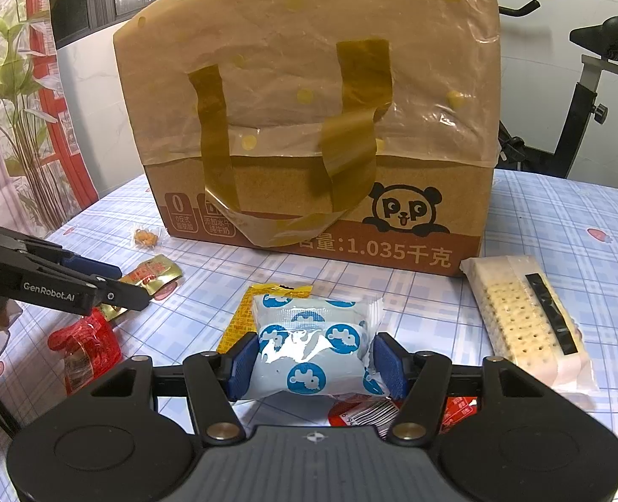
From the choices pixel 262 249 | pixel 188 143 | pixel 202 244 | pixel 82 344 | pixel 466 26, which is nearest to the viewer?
pixel 466 26

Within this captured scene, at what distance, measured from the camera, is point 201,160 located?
0.783ft

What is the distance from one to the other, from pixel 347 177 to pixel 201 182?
129mm

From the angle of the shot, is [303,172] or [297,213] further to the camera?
[297,213]

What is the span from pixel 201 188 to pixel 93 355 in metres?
0.161

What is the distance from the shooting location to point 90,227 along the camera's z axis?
392 millimetres

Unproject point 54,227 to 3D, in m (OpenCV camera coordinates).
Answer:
(-0.710, -0.074, 0.670)

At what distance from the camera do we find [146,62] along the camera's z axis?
200 millimetres

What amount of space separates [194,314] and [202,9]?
0.214 metres

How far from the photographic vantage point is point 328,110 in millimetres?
175

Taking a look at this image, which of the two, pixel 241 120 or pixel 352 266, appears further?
pixel 352 266

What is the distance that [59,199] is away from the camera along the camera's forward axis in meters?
0.686

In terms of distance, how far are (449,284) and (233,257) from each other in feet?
0.567

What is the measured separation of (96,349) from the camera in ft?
0.578

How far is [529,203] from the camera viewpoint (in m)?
0.278

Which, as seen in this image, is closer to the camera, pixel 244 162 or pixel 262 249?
pixel 244 162

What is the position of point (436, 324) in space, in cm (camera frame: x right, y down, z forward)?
(7.5, 4.3, 17.3)

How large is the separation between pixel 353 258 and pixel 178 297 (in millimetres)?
138

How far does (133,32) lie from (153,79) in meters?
0.052

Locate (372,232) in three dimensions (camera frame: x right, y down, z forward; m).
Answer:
(0.043, -0.012, 0.212)

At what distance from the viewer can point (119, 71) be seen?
214mm

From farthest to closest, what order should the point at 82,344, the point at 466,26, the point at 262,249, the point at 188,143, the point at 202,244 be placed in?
the point at 202,244, the point at 262,249, the point at 188,143, the point at 82,344, the point at 466,26

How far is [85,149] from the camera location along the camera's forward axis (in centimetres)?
91.0
